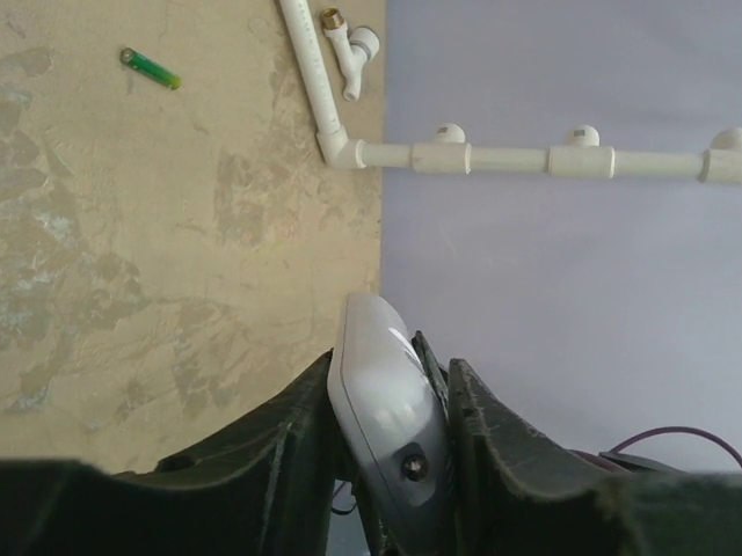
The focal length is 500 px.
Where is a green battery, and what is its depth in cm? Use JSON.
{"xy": [131, 57], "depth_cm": 32.1}
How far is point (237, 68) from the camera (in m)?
0.433
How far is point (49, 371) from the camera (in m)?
0.292
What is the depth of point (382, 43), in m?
0.744
